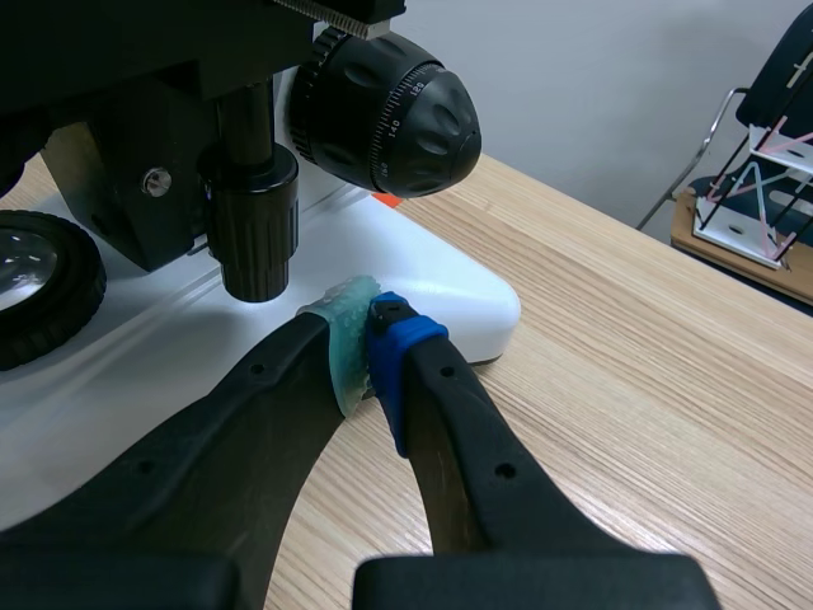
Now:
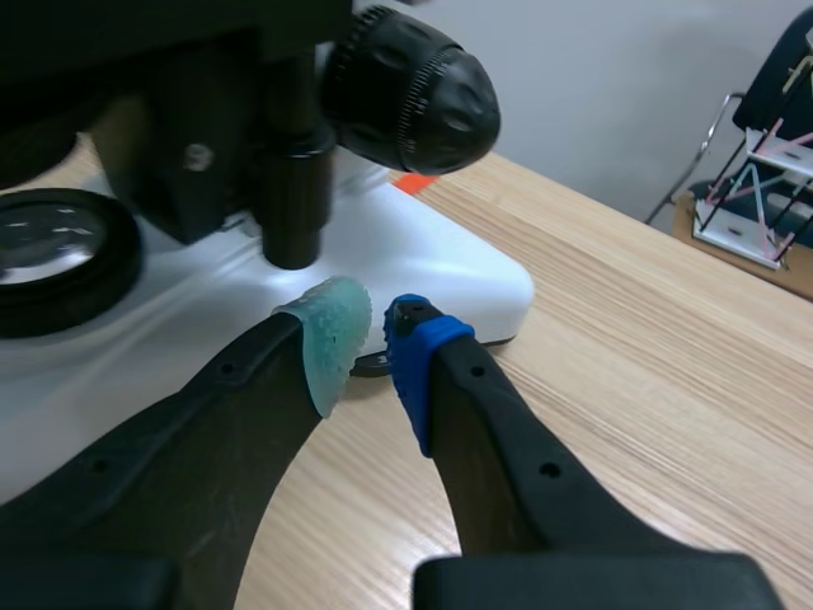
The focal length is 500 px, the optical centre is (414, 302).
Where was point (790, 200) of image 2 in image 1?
[793, 197]
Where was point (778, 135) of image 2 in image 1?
[781, 132]
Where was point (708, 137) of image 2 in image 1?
[710, 133]
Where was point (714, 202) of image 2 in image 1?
[715, 200]
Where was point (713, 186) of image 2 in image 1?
[714, 183]
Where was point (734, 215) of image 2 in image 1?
[735, 213]
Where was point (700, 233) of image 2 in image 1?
[700, 231]
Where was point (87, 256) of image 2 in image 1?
[37, 287]
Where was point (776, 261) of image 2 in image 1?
[777, 260]
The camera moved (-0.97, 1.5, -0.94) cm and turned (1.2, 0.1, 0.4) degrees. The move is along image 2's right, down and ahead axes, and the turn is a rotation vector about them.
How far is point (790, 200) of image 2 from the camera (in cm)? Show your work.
In image 1: (793, 197)
Lens distortion: small
With the camera's turn undone = (793, 197) rotated by (-1.2, -0.1, -0.4) degrees = (789, 205)
Parallax in y = 205 - 200 = 5 px, too small to triangulate
Estimated depth ≈ 94.4 cm
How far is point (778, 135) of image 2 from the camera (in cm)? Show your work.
In image 1: (781, 132)
Lens distortion: small
With the camera's turn undone = (781, 132) rotated by (-1.2, -0.1, -0.4) degrees = (776, 141)
Parallax in y = 141 - 135 = 6 px, too small to triangulate
Estimated depth ≈ 87.5 cm
